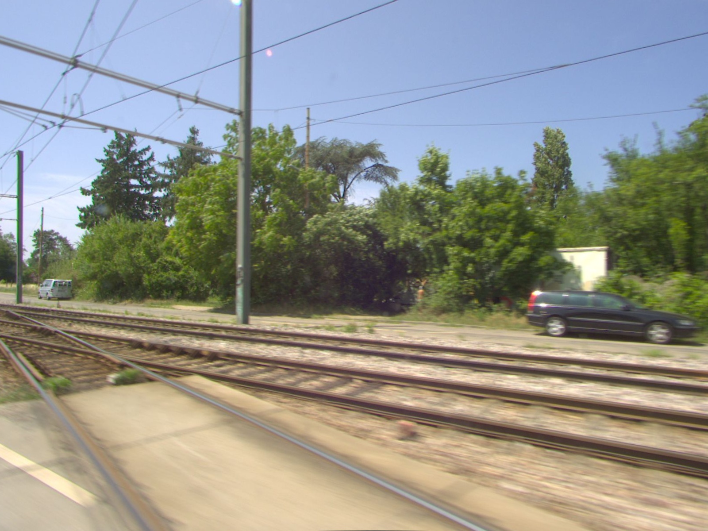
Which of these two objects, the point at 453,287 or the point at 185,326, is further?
the point at 453,287

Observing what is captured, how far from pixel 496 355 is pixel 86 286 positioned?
4684 cm

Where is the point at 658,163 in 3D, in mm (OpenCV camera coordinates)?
(12172, -3906, 16942)

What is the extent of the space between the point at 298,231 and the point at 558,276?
13214 millimetres

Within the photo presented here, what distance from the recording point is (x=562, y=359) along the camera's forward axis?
28.5 ft

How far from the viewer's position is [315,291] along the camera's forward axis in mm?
23458

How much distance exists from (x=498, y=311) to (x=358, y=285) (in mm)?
9244

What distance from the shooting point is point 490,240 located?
1749 cm

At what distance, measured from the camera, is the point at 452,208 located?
21.5 m

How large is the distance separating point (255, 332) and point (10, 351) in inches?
239

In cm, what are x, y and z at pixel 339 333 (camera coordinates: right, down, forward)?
(-44, 198, 1316)

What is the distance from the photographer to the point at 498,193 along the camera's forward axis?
739 inches

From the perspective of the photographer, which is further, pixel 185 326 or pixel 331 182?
pixel 331 182

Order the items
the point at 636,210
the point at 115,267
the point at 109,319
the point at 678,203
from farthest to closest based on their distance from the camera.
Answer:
1. the point at 115,267
2. the point at 109,319
3. the point at 636,210
4. the point at 678,203

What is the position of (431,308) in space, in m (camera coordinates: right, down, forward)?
(3.52, 1.87, 19.50)

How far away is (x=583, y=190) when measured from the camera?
22348mm

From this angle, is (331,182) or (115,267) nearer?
(331,182)

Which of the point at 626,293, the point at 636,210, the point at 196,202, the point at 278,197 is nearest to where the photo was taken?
the point at 626,293

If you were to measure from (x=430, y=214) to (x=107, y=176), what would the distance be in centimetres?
4386

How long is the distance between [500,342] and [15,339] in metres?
13.6

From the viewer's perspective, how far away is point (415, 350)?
1059 centimetres

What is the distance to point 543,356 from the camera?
8935mm

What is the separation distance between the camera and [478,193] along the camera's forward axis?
1930 centimetres
